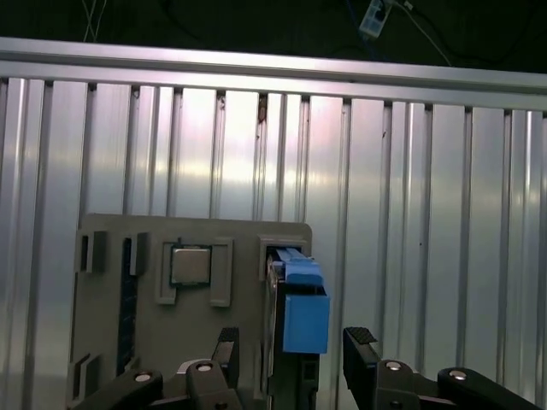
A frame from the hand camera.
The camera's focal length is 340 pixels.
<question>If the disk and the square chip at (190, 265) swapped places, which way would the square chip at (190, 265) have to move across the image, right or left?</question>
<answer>Right.</answer>
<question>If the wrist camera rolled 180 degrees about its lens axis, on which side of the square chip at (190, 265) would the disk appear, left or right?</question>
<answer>Left.</answer>
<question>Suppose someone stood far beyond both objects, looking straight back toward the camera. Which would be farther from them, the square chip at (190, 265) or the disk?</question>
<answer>The disk.</answer>
